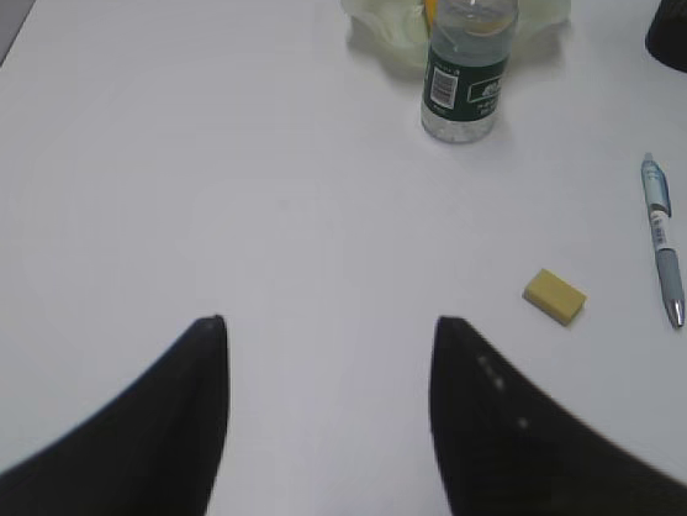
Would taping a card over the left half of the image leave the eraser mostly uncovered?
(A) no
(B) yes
(B)

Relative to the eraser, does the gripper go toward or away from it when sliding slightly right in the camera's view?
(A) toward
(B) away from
(A)

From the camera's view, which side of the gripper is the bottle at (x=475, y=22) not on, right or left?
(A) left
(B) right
(A)

